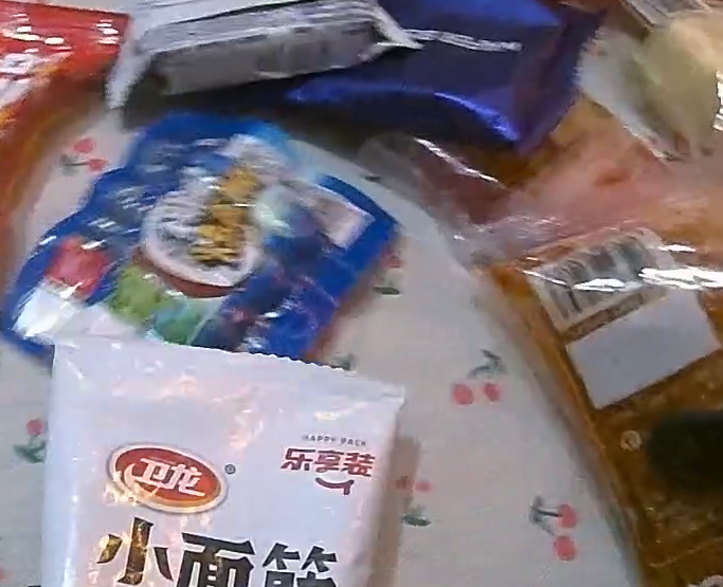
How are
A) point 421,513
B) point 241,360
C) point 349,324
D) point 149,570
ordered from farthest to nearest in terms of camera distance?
point 349,324 > point 421,513 > point 241,360 > point 149,570

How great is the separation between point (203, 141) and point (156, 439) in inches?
3.63

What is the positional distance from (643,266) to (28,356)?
0.151 m

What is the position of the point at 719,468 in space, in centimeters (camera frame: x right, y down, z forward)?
(8.3, 3.6, 16.4)

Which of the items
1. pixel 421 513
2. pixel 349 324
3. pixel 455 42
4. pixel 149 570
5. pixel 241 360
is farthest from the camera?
pixel 455 42

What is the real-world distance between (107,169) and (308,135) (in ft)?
0.194

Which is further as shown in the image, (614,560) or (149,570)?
(614,560)

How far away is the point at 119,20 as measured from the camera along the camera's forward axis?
0.708ft

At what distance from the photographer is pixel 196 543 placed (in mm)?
132

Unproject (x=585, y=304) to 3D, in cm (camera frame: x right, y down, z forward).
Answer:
(5.5, 0.1, 19.0)

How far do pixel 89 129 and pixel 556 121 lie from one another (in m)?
0.126

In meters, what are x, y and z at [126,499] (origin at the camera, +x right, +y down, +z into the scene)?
(-0.041, 0.036, 0.132)

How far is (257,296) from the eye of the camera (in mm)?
181

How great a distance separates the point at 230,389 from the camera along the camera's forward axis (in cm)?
14.7

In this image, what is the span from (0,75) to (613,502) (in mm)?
199

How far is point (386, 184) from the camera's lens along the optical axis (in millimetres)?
228

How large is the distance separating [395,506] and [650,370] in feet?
0.229

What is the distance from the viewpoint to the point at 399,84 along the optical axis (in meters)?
0.212

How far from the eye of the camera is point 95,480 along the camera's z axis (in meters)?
0.133

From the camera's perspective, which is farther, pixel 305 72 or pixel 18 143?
pixel 305 72

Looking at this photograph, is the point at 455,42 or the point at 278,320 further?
the point at 455,42

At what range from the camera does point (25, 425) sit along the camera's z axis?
0.538 ft

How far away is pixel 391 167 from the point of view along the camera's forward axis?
231mm
